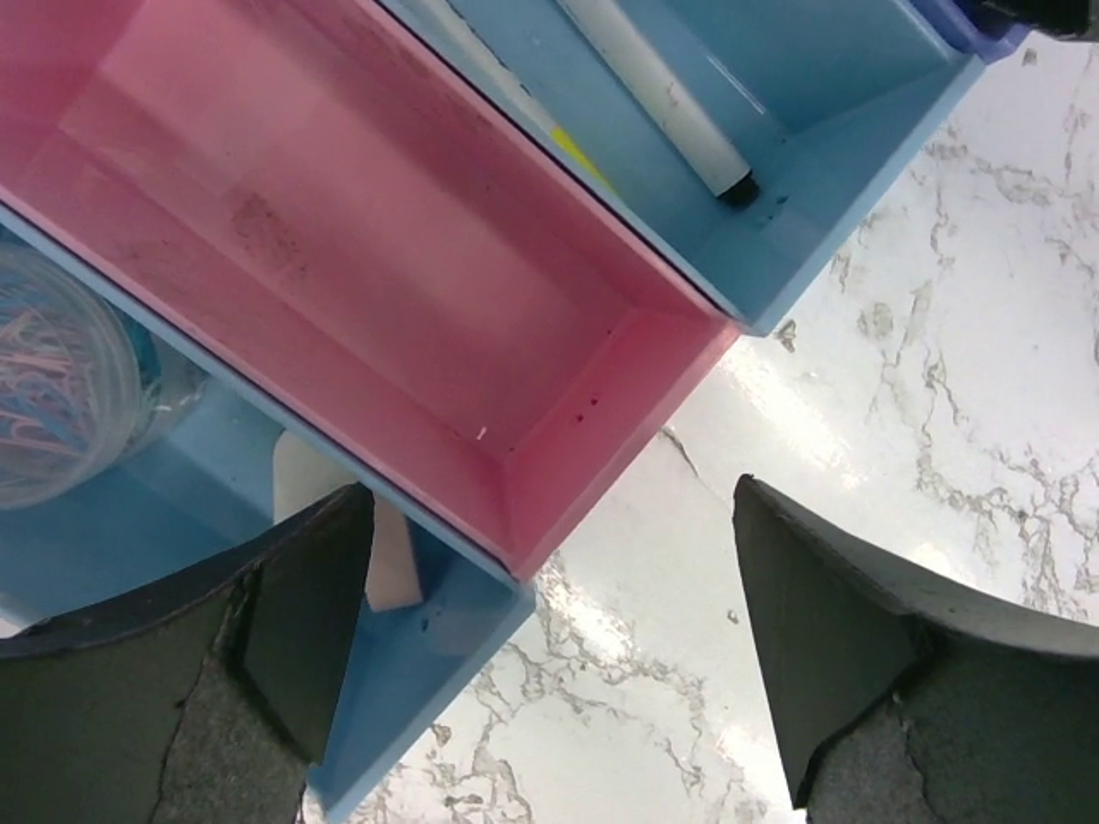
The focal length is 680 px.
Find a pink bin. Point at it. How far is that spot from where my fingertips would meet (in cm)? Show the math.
Where the fingertips would meet: pixel (552, 499), depth ≈ 14.9 cm
Pink bin: pixel (272, 167), depth ≈ 19.3 cm
Ahead = object depth - fingertip depth = 19.3 - 14.9 = 4.4 cm
Right of the fingertips ≈ -8.1 cm
Down from the fingertips ≈ -9.0 cm
Total distance = √(ahead² + right² + down²) = √(4.4² + (-8.1)² + (-9.0)²) = 12.9 cm
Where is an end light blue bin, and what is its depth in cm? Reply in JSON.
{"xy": [830, 93], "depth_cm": 17.8}
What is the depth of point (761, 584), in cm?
12.8
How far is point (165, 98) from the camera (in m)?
0.186
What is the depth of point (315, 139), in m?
0.193
